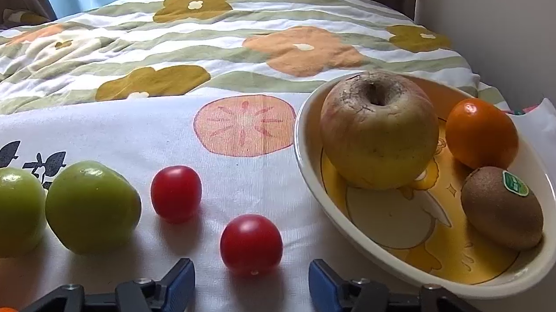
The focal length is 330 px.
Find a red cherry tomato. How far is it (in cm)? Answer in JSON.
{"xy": [251, 242], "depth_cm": 15.7}
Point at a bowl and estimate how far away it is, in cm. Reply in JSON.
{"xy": [413, 230], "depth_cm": 17.9}
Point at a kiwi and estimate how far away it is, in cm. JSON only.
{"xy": [501, 206], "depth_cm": 14.7}
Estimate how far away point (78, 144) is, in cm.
24.7
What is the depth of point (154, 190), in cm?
18.5
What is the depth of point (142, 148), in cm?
24.1
